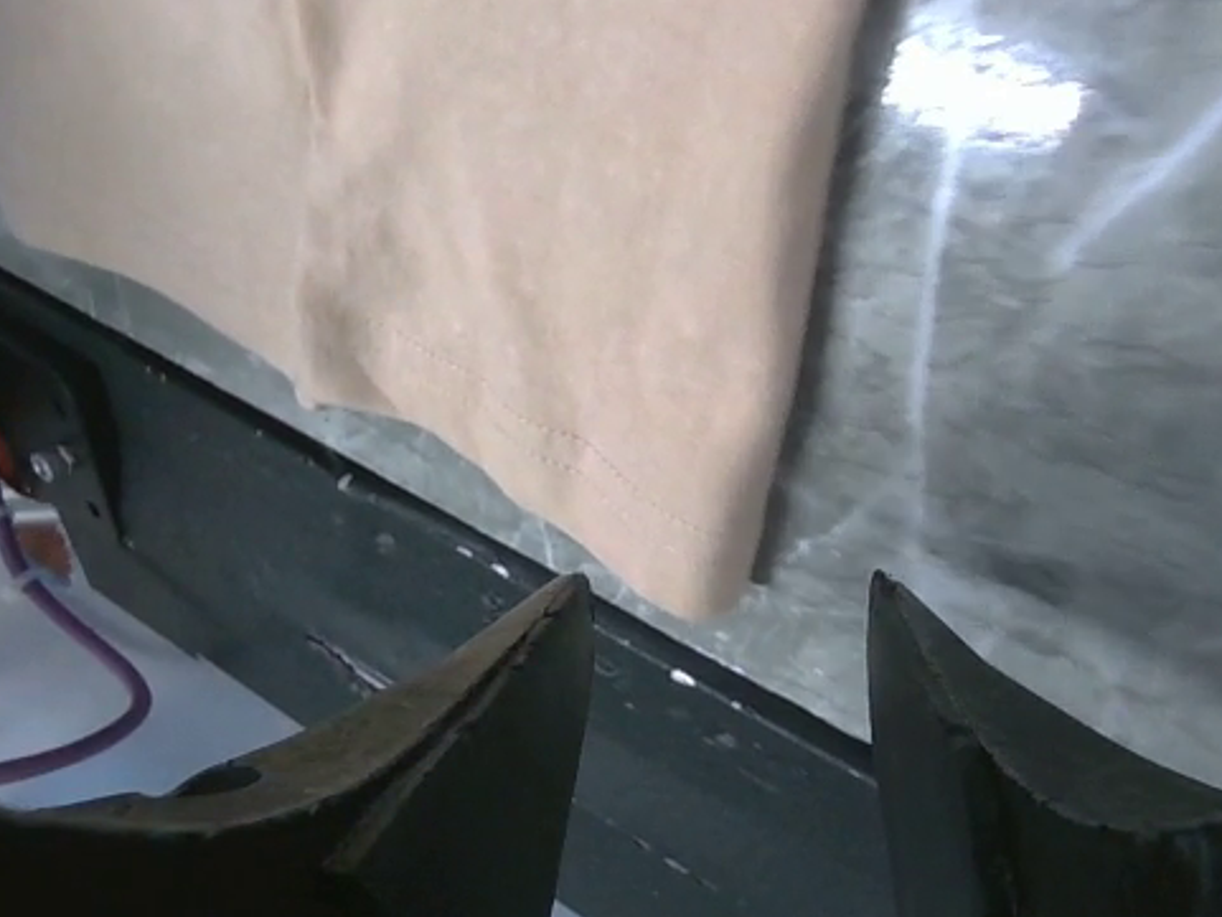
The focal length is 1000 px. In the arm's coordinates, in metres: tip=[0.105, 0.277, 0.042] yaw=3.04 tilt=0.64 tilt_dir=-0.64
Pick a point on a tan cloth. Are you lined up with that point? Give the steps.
Tan cloth: pixel (468, 140)
Spot straight below the gripper: (833, 501)
Gap right in the picture ≈ -0.075 m
Gap up in the picture ≈ 0.052 m
Picture right, in the arm's axes = (cos(yaw), sin(yaw)) = (cos(3.04), sin(3.04)) = (-0.995, 0.101)
Picture up, in the arm's axes = (-sin(yaw), cos(yaw)) = (-0.101, -0.995)
Move = gap right × picture right + gap up × picture up = -0.075 × (-0.995, 0.101) + 0.052 × (-0.101, -0.995) = (0.069, -0.059) m
Goal = tip + move = (0.105, 0.277) + (0.069, -0.059) = (0.174, 0.218) m
Distance to move = √(0.069² + (-0.059)²) = 0.091 m
Lined up (within 0.02 m)? 0.091 ≥ 0.02, so no
